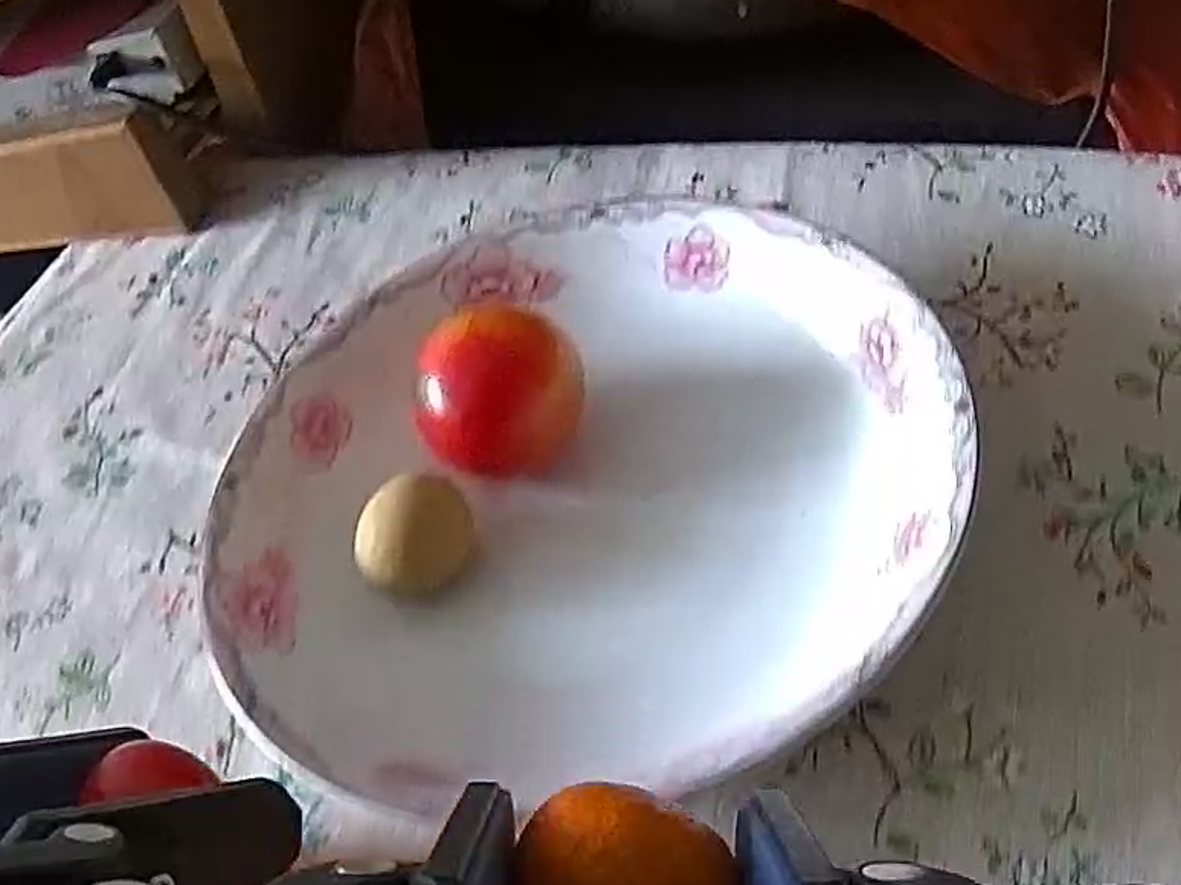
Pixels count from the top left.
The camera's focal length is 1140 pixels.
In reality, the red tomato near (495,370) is 4.1 cm wide.
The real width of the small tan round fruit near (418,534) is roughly 2.9 cm.
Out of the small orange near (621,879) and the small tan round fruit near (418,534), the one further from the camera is the small tan round fruit.
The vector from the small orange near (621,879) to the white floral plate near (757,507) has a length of 15.2 cm.
